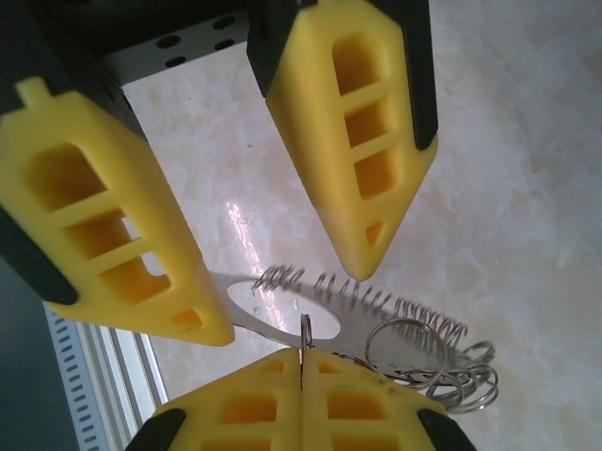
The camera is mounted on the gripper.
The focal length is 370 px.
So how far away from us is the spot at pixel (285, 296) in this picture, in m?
The spot at pixel (285, 296) sits about 0.325m away.

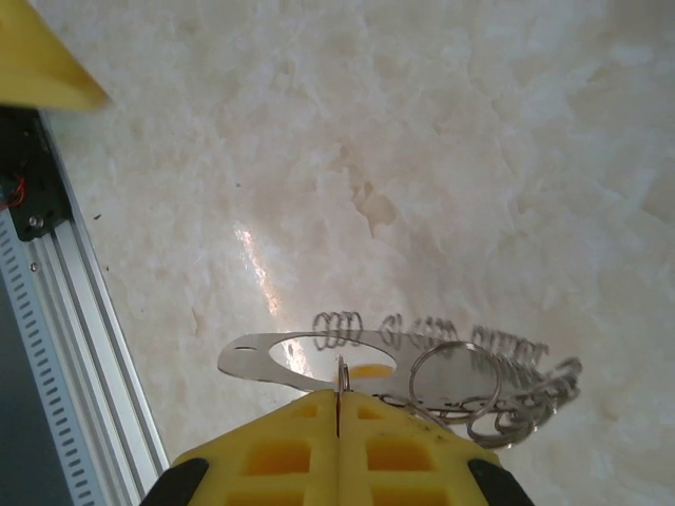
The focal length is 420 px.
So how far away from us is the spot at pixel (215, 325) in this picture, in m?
The spot at pixel (215, 325) sits about 0.374m away.

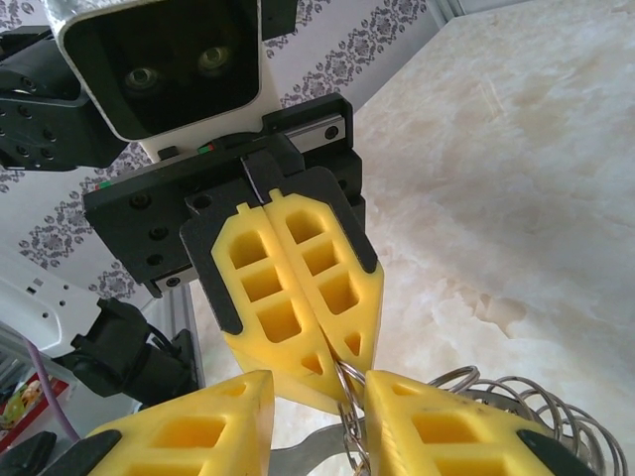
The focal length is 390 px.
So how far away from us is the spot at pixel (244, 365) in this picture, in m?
The spot at pixel (244, 365) sits about 0.111m away.

